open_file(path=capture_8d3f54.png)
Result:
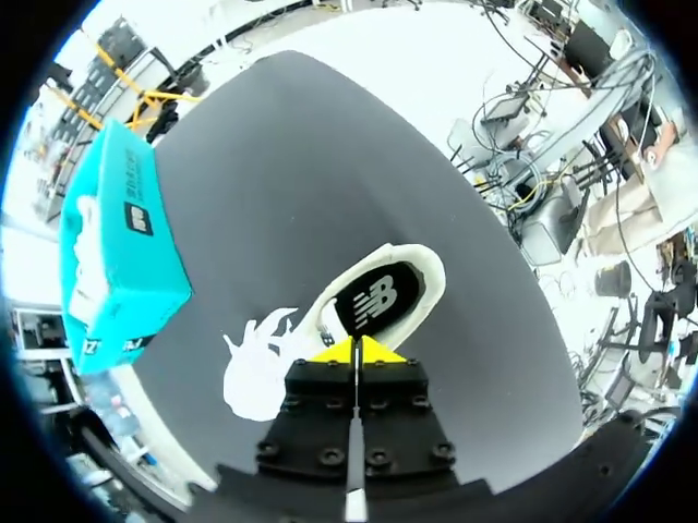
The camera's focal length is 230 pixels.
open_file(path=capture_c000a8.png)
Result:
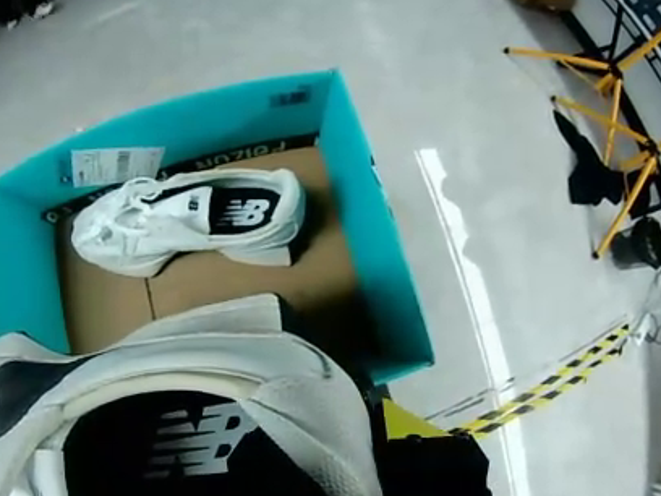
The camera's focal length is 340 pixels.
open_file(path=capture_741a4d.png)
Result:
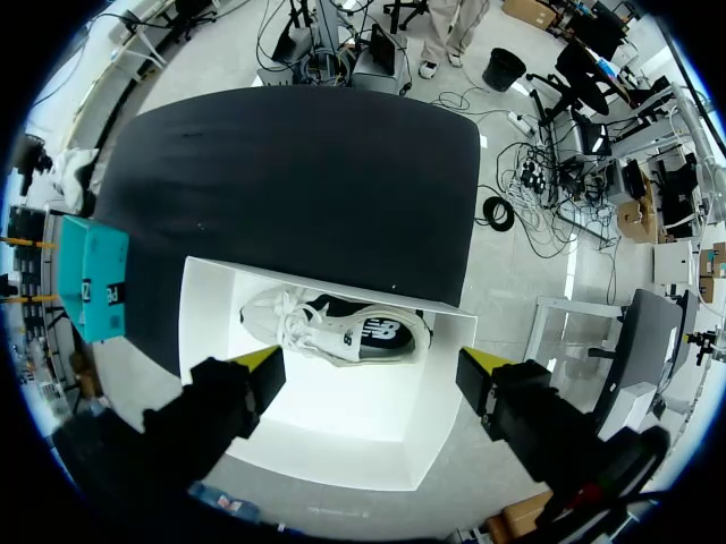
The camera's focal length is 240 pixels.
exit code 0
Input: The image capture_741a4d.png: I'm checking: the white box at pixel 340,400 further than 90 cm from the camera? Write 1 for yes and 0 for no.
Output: 0
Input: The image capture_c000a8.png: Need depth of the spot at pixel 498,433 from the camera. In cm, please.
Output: ~113.3 cm.
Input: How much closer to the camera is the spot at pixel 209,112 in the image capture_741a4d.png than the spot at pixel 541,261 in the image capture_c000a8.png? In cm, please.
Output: 94.2 cm.
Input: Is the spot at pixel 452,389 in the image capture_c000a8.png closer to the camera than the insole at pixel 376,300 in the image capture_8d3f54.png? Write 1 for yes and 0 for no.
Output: 0
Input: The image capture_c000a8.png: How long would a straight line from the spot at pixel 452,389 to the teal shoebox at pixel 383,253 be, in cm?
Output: ~108.9 cm.
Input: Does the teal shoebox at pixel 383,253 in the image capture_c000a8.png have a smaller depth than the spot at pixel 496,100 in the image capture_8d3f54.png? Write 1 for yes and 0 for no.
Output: 1
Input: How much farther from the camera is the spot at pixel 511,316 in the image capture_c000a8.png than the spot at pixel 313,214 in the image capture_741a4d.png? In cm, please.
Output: 86.3 cm.
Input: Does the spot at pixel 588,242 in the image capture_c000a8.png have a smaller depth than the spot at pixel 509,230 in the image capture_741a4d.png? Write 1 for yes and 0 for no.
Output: 0
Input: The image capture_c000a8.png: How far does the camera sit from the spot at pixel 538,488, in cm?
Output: ~108.3 cm.
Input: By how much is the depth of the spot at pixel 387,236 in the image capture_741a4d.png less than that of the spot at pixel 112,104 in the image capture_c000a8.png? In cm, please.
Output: 86.2 cm.
